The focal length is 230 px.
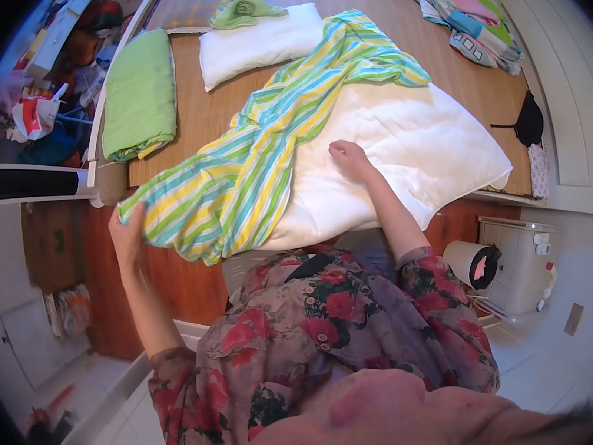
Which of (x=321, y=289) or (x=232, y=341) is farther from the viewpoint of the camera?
(x=321, y=289)

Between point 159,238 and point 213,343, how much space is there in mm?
219

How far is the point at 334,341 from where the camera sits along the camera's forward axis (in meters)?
0.25

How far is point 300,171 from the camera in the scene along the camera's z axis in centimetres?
60.3

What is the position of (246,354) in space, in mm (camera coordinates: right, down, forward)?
(-62, 159, 239)

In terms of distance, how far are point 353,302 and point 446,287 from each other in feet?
0.47

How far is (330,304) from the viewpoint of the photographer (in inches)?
11.95

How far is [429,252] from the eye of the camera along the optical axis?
0.36 m

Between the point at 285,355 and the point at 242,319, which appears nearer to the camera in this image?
the point at 285,355

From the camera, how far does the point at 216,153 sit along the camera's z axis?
0.47 meters

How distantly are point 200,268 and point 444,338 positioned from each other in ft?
3.67

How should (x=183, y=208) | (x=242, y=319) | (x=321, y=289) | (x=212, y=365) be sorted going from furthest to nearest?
(x=183, y=208) → (x=321, y=289) → (x=242, y=319) → (x=212, y=365)

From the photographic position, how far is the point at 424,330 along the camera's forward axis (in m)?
0.21

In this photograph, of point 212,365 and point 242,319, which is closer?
point 212,365

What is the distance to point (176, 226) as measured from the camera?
36.8 centimetres

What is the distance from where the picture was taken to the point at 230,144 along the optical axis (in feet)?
1.58

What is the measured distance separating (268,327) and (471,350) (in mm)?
254

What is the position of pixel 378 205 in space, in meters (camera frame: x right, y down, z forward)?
(0.172, -0.038, 0.460)

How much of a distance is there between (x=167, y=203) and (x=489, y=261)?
4.159 ft

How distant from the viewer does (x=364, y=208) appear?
19.96 inches

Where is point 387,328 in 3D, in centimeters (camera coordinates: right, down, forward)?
(10.3, 12.0, 22.5)

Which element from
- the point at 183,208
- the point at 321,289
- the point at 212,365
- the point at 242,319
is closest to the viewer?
the point at 212,365

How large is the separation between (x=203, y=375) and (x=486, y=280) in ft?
3.93
